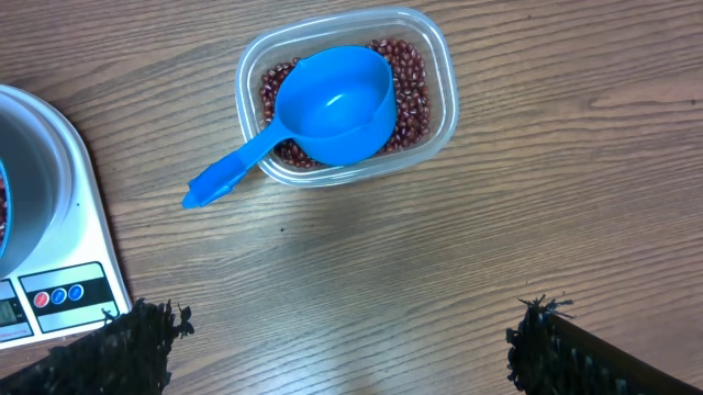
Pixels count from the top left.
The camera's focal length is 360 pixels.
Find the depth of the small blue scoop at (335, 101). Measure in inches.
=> 11.8 inches
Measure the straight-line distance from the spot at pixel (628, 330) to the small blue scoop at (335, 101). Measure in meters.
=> 0.393 meters
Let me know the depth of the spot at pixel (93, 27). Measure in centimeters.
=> 30.5 centimeters
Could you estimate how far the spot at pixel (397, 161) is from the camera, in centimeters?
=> 27.2 centimeters
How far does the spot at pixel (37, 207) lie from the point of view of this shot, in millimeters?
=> 246 millimeters
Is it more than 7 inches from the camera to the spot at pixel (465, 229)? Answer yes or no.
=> yes
